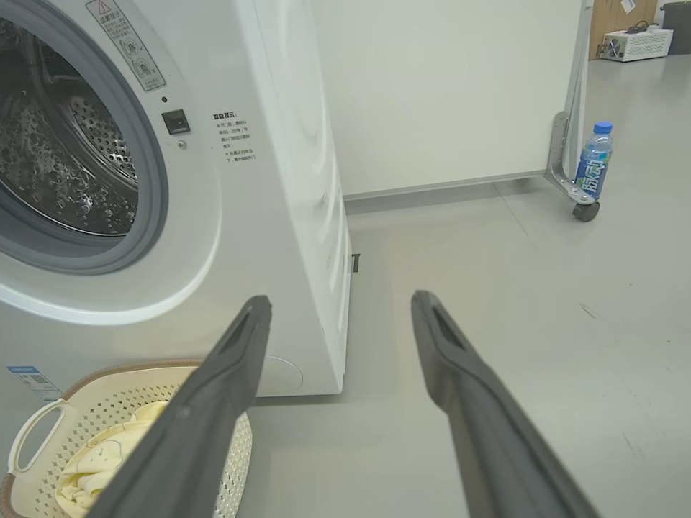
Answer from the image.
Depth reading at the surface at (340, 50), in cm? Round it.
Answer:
89
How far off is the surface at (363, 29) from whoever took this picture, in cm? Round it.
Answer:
86
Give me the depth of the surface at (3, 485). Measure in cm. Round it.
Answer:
40
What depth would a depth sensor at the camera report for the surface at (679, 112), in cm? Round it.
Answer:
147
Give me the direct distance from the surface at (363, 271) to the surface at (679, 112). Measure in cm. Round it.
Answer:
159
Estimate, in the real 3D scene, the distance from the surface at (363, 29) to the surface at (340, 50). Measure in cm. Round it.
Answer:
7
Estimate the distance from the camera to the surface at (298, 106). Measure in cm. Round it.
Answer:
45
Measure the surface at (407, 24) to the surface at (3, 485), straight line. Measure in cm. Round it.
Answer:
110
